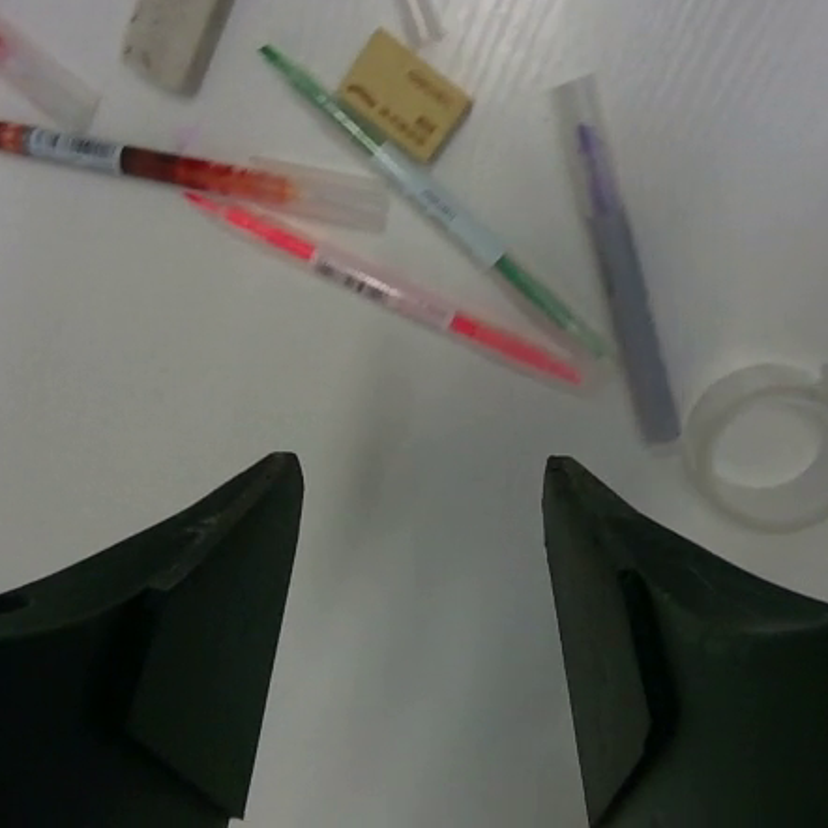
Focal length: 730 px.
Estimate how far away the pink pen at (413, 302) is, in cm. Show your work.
Physical size: about 13.9 cm
Edge pixels: (186, 192), (579, 383)
Size in pixels = sqrt((579 - 186)^2 + (383 - 192)^2) = 437 px
Distance = focal length * physical size / size in pixels = 730 * 13.9 / 437 = 23.2 cm
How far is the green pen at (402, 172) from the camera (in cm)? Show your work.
Physical size: about 13.8 cm
Edge pixels: (263, 47), (604, 354)
Size in pixels = sqrt((604 - 263)^2 + (354 - 47)^2) = 459 px
Distance = focal length * physical size / size in pixels = 730 * 13.8 / 459 = 21.9 cm
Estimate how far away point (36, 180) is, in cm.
23.7
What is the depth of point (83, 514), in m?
0.28
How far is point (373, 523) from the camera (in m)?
0.27
